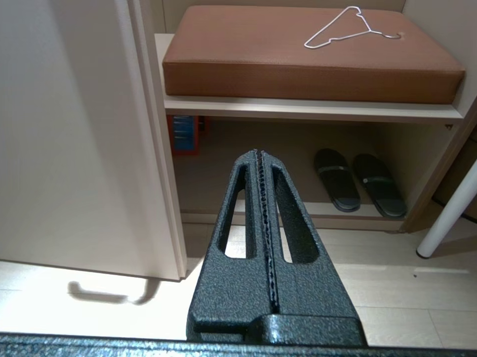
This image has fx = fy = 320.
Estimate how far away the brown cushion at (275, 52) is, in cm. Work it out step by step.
Real size ≈ 67.6 cm
Opposite edges: (168, 49), (453, 58)
Apparent size = √((453 - 168)² + (58 - 49)²) = 285 px
Depth = focal length × real size / apparent size = 320 × 67.6 / 285 = 75.9 cm
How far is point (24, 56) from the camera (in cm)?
49.2
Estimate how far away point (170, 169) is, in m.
0.65
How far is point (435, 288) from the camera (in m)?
0.88
